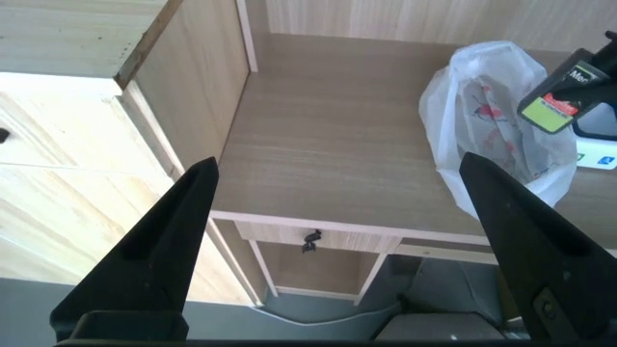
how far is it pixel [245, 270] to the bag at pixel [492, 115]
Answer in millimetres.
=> Around 641 millimetres, point to point.
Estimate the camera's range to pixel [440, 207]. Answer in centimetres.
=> About 49.9 centimetres.
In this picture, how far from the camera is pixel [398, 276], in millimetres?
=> Roughly 1144 millimetres from the viewpoint.
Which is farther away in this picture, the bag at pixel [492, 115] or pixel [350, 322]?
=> Pixel [350, 322] is further away.
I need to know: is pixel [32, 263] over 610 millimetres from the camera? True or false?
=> true
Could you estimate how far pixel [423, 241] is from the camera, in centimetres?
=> 55.6 centimetres.
